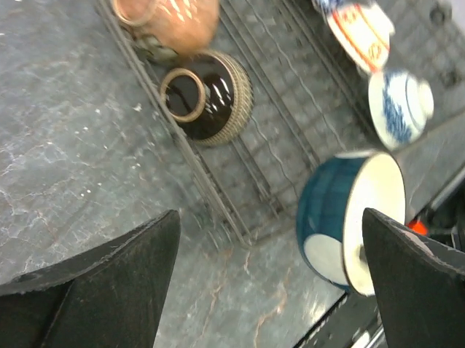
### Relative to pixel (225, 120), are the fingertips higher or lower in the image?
Lower.

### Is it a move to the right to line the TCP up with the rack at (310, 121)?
yes

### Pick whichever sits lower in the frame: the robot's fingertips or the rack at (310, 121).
The robot's fingertips.

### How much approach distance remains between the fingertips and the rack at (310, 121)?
Approximately 27.5 cm.

